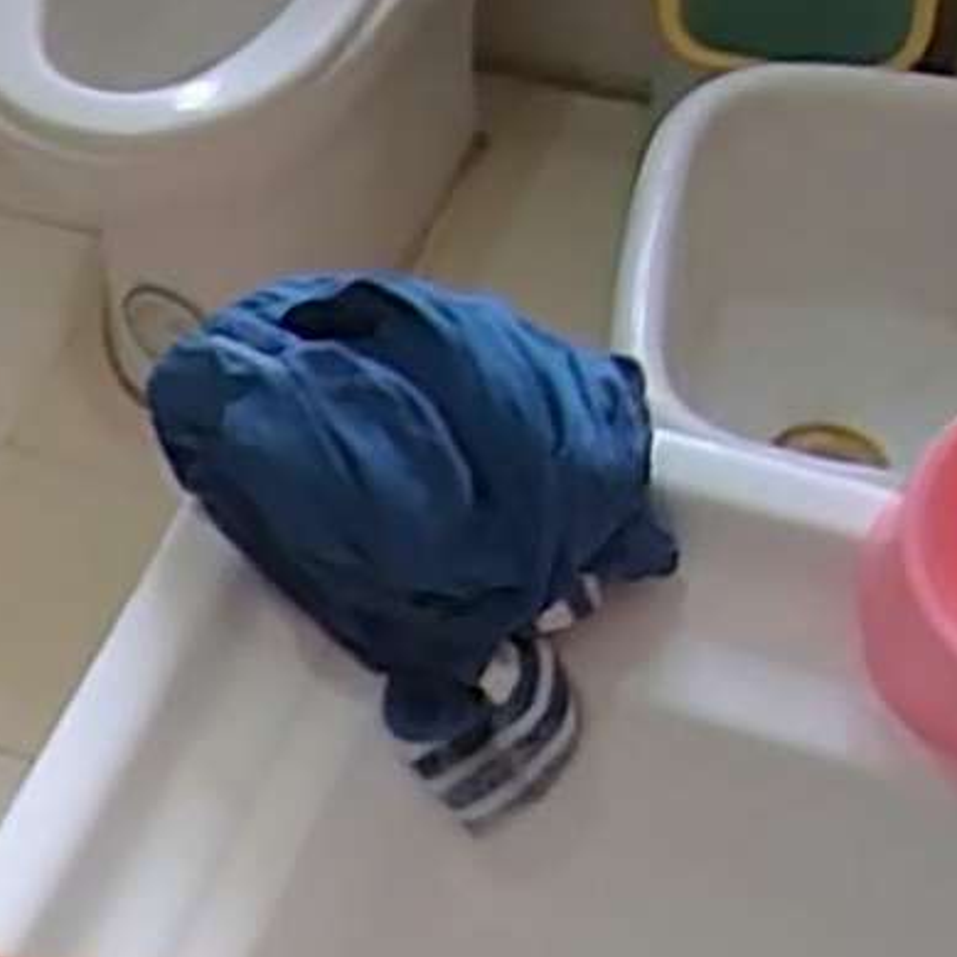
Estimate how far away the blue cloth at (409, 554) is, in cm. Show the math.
Endpoints: (194, 324), (561, 773)
True size: about 18.4 cm
Apparent size = sqrt((561 - 194)^2 + (773 - 324)^2) = 580 px
Focal length: about 1740 px
Depth = focal length * true size / apparent size = 1740 * 18.4 / 580 = 55.2 cm
